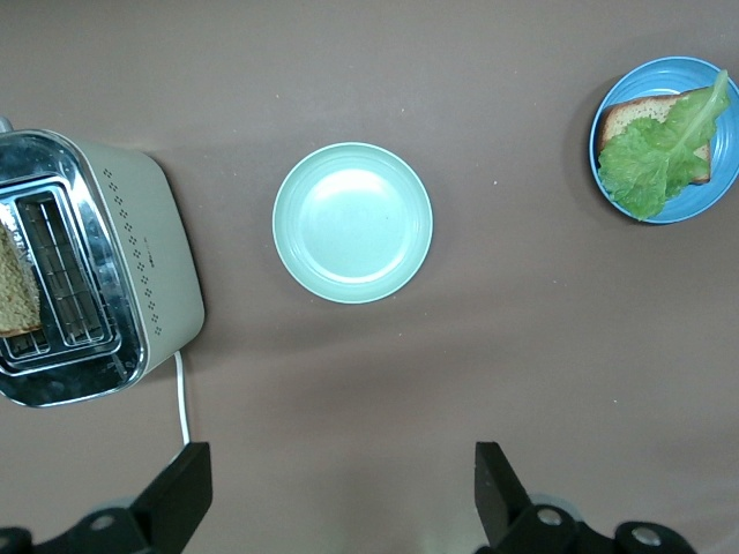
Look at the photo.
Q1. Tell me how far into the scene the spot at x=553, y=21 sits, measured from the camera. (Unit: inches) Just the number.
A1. 21

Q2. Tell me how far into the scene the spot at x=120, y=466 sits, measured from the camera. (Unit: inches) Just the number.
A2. 25

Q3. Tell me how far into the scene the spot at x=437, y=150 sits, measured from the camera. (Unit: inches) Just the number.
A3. 22

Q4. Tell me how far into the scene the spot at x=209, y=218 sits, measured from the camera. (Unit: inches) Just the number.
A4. 22

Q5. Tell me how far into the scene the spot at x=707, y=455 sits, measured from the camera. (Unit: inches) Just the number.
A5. 25

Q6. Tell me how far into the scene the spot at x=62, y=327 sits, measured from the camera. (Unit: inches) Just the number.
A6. 16

